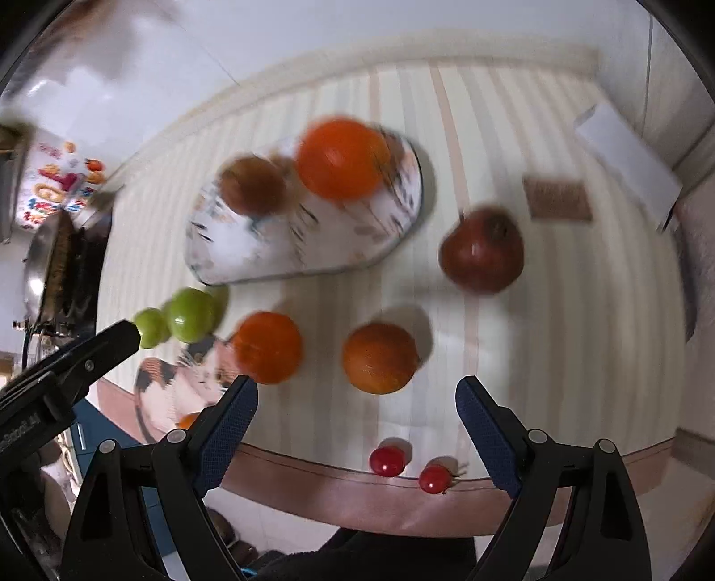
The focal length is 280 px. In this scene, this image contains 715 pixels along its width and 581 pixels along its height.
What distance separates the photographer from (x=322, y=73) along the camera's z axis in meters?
0.293

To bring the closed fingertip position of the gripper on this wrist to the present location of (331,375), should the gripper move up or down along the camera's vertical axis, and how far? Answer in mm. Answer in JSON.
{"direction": "down", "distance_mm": 28}

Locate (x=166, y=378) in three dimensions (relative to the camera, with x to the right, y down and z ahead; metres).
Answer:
(-0.266, 0.105, 0.312)

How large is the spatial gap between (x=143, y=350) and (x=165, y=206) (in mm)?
244

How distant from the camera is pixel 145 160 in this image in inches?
16.32

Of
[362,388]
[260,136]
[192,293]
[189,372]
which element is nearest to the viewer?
[362,388]

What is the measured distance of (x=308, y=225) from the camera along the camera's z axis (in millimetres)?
263

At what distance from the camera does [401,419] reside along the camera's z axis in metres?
0.217

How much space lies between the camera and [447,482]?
181 millimetres

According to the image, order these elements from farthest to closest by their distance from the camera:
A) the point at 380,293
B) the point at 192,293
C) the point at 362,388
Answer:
the point at 192,293, the point at 380,293, the point at 362,388

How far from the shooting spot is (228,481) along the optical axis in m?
0.260

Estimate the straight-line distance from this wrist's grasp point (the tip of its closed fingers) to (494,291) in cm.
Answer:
11.7

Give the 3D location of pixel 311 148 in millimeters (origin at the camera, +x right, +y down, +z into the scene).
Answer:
(-35, -124, 194)

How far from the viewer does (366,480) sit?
0.216 m

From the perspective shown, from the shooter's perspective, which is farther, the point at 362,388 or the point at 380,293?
the point at 380,293

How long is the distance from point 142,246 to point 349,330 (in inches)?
16.50

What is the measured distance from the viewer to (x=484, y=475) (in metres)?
0.187

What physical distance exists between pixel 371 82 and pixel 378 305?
29.9 centimetres

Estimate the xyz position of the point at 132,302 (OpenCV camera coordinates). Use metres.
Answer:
(-0.387, -0.001, 0.365)

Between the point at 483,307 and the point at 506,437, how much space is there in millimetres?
159

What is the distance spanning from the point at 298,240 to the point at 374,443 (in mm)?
203

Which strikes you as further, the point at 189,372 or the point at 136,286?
the point at 136,286

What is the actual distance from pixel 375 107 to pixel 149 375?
489 millimetres

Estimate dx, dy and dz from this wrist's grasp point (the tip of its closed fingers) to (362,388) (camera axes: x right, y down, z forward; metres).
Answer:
(0.004, 0.024, 0.059)

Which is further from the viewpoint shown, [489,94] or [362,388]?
[489,94]

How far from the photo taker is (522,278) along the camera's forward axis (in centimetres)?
20.3

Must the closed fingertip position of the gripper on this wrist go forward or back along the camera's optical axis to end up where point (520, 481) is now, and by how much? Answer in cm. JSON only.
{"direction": "back", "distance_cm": 7.6}
